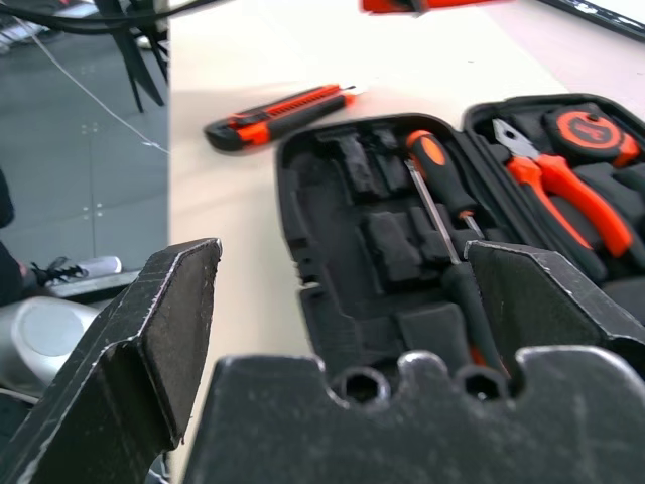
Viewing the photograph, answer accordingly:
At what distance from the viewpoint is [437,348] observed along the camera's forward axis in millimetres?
200

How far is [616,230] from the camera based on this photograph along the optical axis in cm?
24.3

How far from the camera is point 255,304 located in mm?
239

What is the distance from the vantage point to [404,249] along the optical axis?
237mm

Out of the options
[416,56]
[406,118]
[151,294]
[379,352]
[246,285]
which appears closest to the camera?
[151,294]

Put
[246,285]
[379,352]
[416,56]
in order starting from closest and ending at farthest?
[379,352] < [246,285] < [416,56]

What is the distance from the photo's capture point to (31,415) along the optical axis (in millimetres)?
52

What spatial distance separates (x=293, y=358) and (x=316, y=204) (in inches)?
8.93

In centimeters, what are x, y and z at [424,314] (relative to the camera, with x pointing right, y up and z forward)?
(5.6, -3.9, 21.2)

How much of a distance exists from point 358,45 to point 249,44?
0.120 m

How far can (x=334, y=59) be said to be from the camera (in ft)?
1.379

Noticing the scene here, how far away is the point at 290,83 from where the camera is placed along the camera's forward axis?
39.0 cm

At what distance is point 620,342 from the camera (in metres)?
0.059

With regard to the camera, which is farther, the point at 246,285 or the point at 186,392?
the point at 246,285

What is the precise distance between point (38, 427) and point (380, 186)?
0.253 m

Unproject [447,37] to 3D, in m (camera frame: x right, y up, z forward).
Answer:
(0.148, 0.233, 0.458)

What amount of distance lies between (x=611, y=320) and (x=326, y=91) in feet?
1.104

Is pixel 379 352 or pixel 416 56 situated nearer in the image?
pixel 379 352

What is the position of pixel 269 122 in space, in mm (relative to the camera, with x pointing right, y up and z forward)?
(-40, 96, 325)

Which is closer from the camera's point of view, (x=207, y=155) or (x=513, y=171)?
(x=513, y=171)

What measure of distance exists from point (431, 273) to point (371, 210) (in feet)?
0.210

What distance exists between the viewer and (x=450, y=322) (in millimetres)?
208

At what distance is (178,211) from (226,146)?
0.067 metres
